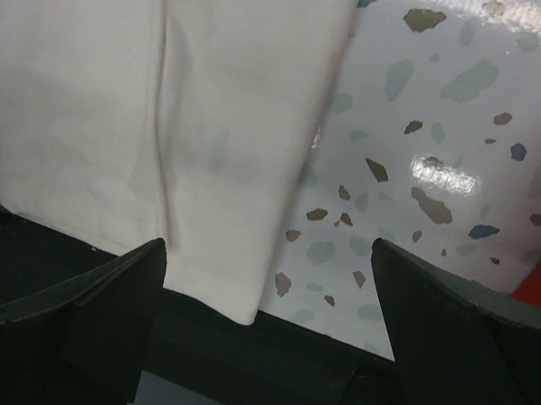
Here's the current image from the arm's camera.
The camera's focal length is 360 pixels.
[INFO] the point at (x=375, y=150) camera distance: 21 centimetres
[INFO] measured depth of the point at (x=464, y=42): 18 centimetres
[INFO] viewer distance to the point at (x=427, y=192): 21 centimetres
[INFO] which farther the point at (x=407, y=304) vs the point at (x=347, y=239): the point at (x=347, y=239)
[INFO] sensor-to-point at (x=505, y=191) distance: 20 centimetres
